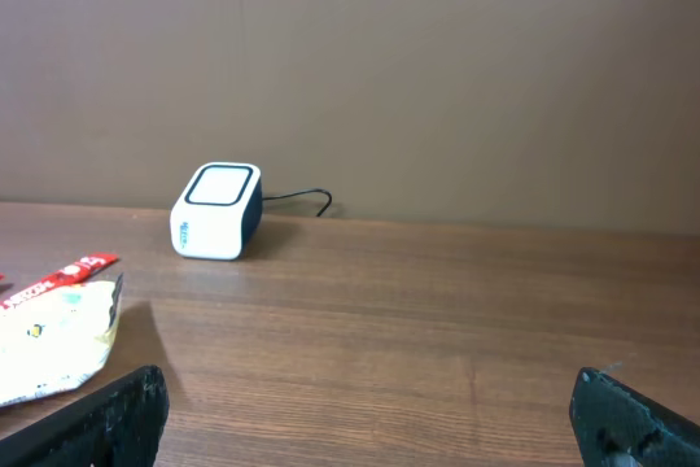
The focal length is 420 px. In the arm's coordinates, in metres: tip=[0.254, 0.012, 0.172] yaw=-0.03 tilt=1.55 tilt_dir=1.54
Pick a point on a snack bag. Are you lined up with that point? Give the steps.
Snack bag: pixel (31, 357)
Going straight down, the gripper lands: below the picture
Gap right in the picture ≈ -0.247 m
Gap up in the picture ≈ 0.166 m
Picture right, in the arm's axes = (cos(yaw), sin(yaw)) = (cos(-0.03), sin(-0.03)) = (1.000, -0.030)
Picture up, in the arm's axes = (-sin(yaw), cos(yaw)) = (0.030, 1.000)
Move = gap right × picture right + gap up × picture up = -0.247 × (1.000, -0.030) + 0.166 × (0.030, 1.000) = (-0.242, 0.173) m
New position = tip + move = (0.254, 0.012) + (-0.242, 0.173) = (0.012, 0.185) m
Length of the move = √((-0.242)² + 0.173²) = 0.297 m
Lined up (within 0.02 m)? 0.297 ≥ 0.02, so no
